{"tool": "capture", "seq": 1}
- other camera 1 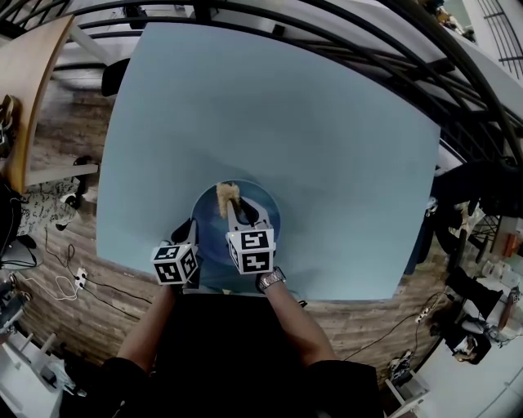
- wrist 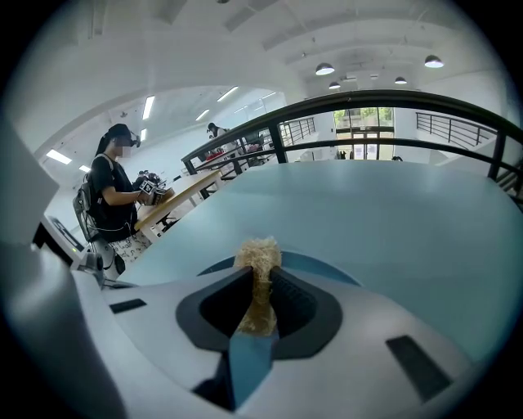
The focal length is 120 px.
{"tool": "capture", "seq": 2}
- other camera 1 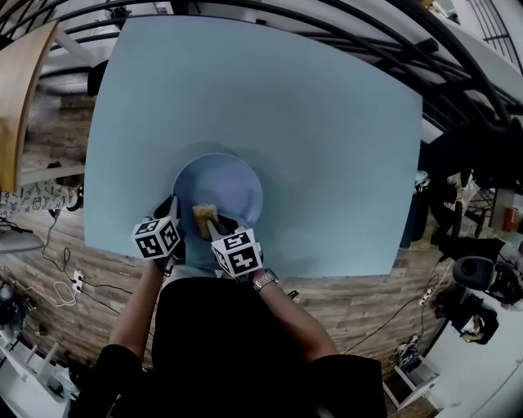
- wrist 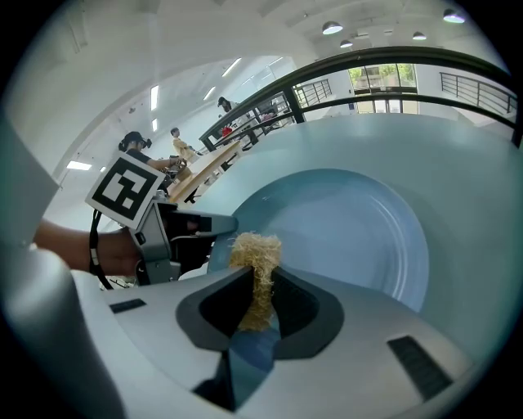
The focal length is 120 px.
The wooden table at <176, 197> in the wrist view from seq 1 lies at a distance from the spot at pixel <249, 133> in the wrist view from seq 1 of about 69.5 cm.
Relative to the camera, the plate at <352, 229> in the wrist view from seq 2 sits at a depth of 12.6 cm.
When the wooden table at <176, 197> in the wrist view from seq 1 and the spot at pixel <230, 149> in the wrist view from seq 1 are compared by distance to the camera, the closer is the wooden table at <176, 197> in the wrist view from seq 1.
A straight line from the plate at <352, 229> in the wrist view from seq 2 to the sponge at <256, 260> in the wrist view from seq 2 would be 11.8 cm long.
